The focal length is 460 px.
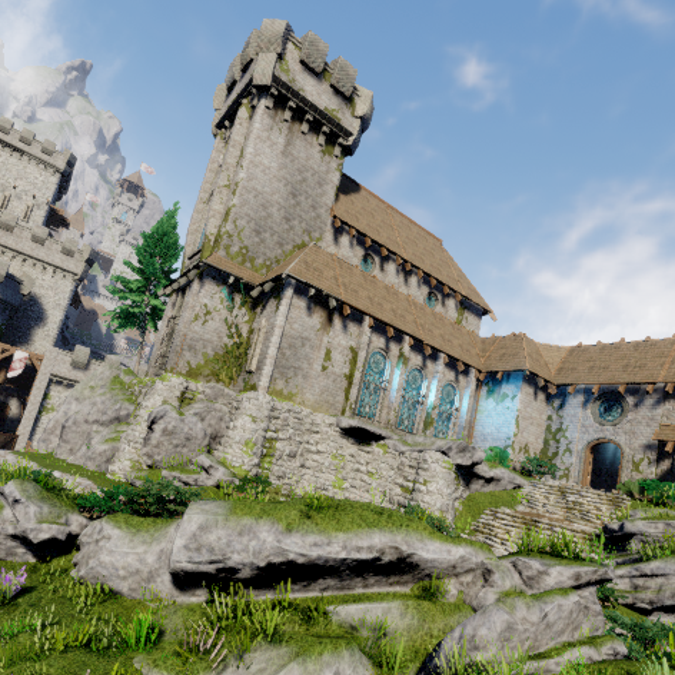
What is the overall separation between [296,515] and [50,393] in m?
42.9

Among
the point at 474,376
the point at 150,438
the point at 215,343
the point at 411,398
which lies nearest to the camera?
the point at 150,438

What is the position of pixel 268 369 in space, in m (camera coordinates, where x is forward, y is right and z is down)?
(20.81, -3.23, 1.55)

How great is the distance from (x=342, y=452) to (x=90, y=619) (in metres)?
13.9

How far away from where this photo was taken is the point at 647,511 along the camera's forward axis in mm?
16821

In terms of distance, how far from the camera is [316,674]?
23.7ft

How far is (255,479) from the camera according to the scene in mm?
16891

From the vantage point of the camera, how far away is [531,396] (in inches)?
1107

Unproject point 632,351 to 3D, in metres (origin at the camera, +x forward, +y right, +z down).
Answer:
(27.63, 16.91, 0.94)

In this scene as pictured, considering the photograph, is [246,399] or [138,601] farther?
[246,399]

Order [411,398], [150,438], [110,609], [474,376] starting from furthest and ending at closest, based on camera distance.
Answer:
[474,376], [411,398], [150,438], [110,609]

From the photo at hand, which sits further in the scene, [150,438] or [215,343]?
[215,343]

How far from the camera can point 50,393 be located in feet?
141

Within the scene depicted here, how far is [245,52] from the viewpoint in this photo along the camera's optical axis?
91.2ft

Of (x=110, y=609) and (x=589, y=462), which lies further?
(x=589, y=462)

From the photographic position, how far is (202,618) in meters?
8.87

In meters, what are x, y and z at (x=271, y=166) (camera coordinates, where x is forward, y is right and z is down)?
(25.89, -3.73, -9.21)

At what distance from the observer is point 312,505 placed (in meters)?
9.91

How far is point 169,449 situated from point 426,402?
14994 millimetres

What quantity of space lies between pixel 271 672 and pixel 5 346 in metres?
46.1

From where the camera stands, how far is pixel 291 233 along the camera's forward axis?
86.0ft

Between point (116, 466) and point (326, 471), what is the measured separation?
30.2 feet

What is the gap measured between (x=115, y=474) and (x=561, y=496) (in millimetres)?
20418
